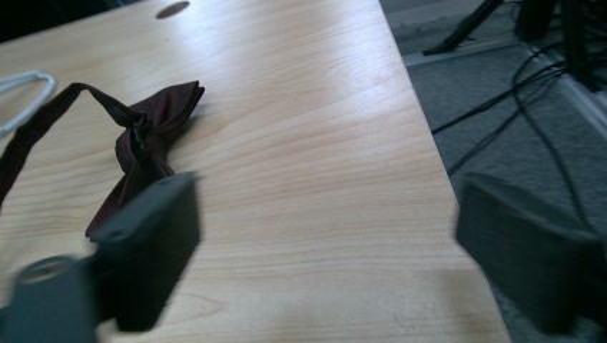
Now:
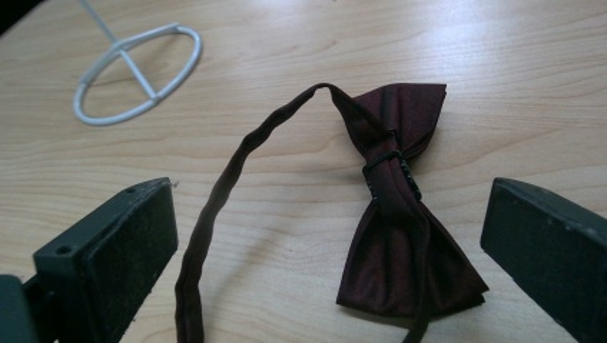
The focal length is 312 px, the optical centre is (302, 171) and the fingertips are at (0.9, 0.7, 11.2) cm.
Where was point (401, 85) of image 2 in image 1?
[172, 86]
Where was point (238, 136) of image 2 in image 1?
[62, 148]
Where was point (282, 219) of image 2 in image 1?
[77, 198]
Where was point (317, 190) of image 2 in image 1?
[108, 173]
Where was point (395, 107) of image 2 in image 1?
[163, 101]
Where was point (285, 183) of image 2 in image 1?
[87, 173]
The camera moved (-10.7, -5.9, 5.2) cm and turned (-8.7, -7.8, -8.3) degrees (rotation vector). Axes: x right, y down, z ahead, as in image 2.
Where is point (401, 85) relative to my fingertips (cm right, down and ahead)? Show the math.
Same point in image 1: (172, 86)
Lens distortion: small
Corrected for the turn = (172, 86) rotated by (8.7, 7.8, 8.3) degrees = (230, 22)
Parallax in x = 230 - 401 = -171 px
Pixels from centre = 230 - 302 = -72 px
Depth = (focal length * move right - pixels from centre * move ahead) / parallax = (312 * (-10.7) - (-72) * 5.2) / (-171) = (-3338.4 - (-374.4)) / (-171) = -2964 / (-171) = 17.3 cm
Right of the camera = (x - centre x) * depth / focal length = (401 - 302) * 17.3 / 312 = 5.5 cm
Down from the camera = (y - centre y) * depth / focal length = (85 - 171) * 17.3 / 312 = -4.8 cm
Offset = (right, down, depth) - fingertips = (5.5, -4.8, 17.3) - (0.9, 0.7, 11.2) = (4.6, -5.5, 6.1) cm
Would the fingertips close on that exact spot? no
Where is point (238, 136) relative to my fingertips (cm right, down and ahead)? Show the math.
Same point in image 1: (62, 148)
Lens distortion: small
Corrected for the turn = (62, 148) rotated by (8.7, 7.8, 8.3) degrees = (126, 74)
Parallax in x = 126 - 238 = -112 px
Pixels from centre = 126 - 302 = -176 px
Depth = (focal length * move right - pixels from centre * move ahead) / parallax = (312 * (-10.7) - (-176) * 5.2) / (-112) = (-3338.4 - (-915.2)) / (-112) = -2423.2 / (-112) = 21.6 cm
Right of the camera = (x - centre x) * depth / focal length = (238 - 302) * 21.6 / 312 = -4.4 cm
Down from the camera = (y - centre y) * depth / focal length = (136 - 171) * 21.6 / 312 = -2.4 cm
Offset = (right, down, depth) - fingertips = (-4.4, -2.4, 21.6) - (0.9, 0.7, 11.2) = (-5.3, -3.1, 10.4) cm
Would the fingertips close on that exact spot? no
